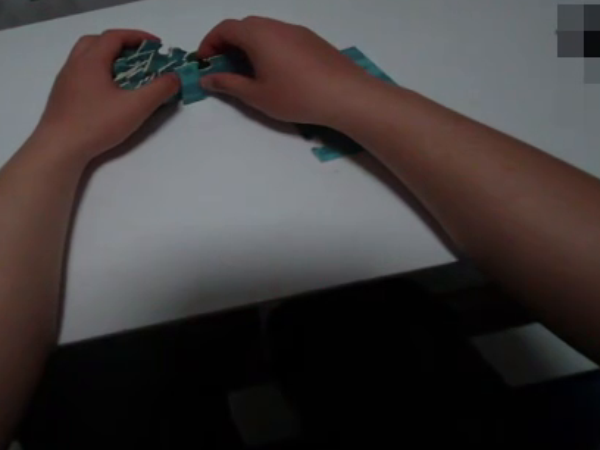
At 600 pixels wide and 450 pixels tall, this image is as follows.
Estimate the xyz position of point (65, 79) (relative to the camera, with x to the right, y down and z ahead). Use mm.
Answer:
(-169, -138, 289)

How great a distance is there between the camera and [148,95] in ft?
1.009

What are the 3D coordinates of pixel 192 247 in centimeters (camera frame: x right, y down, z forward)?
(-7.3, 2.1, 31.8)

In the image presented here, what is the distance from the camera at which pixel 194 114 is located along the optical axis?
0.368 metres

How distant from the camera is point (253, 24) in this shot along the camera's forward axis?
12.50 inches

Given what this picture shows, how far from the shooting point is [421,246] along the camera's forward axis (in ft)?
1.100

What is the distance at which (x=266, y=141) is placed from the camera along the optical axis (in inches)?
14.19

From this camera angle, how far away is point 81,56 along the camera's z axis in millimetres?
290

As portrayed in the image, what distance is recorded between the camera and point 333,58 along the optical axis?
1.036 ft

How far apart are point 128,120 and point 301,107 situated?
0.410 feet

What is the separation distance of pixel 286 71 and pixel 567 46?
0.918 ft

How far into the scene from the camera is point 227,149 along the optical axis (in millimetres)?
354

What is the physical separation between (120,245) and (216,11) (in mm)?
339

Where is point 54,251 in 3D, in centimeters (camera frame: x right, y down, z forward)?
(-15.9, 2.7, 28.3)

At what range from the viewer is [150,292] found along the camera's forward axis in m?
0.302
